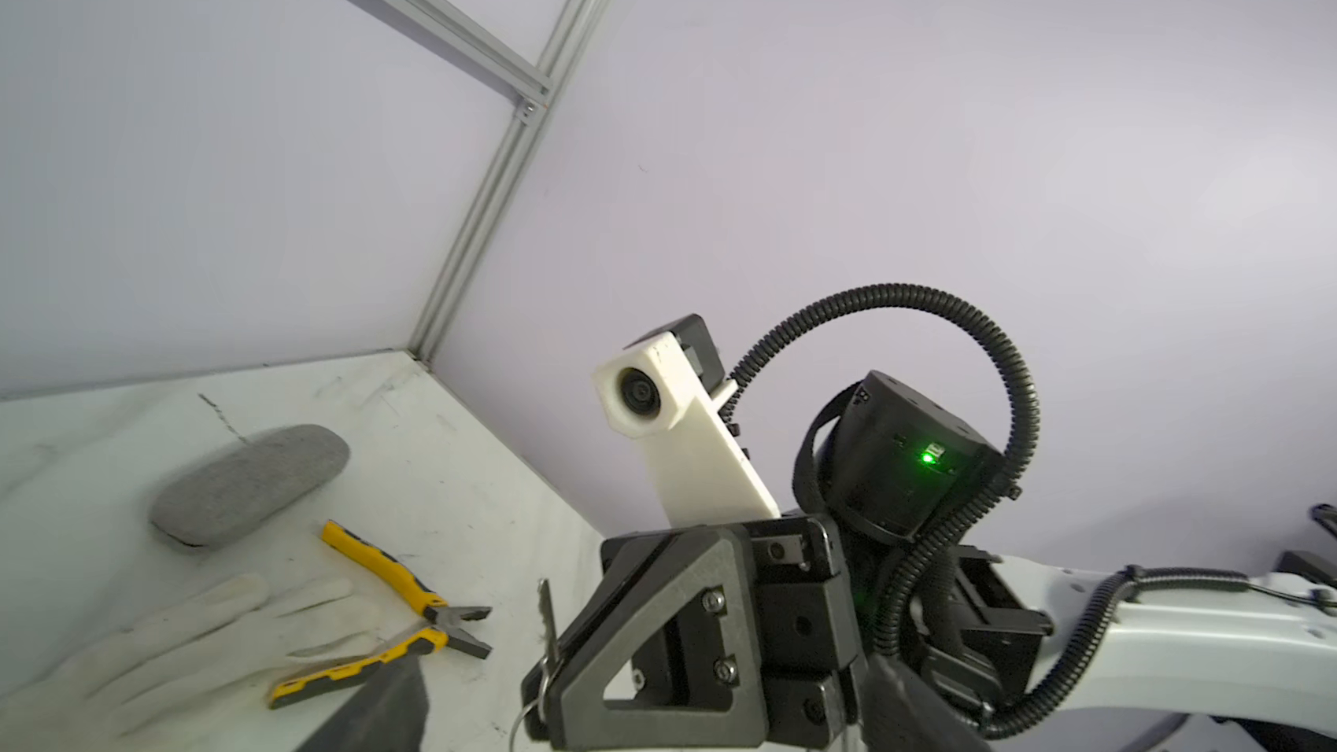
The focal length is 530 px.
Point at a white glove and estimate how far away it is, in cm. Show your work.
Location: (120, 704)
Endpoints: (134, 624), (194, 738)
Apparent size = sqrt((194 - 134)**2 + (738 - 624)**2) = 129 px
Real size ~ 7.5 cm
Depth = focal length * real size / apparent size = 530 * 7.5 / 129 = 30.8 cm
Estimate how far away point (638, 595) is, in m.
0.17
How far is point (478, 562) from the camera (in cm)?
53.8
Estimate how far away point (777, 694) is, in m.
0.18
